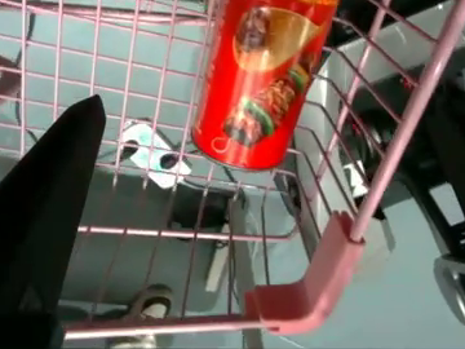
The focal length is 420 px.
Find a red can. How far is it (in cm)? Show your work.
Location: (270, 34)
Edges: (224, 4), (326, 36)
Apparent span = sqrt((326 - 224)**2 + (36 - 4)**2) = 107 px
Actual span ~ 6.0 cm
Distance = focal length * actual span / apparent span = 420 * 6.0 / 107 = 23.6 cm
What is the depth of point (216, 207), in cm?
109.0
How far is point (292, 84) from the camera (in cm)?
24.3
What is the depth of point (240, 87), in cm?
24.0
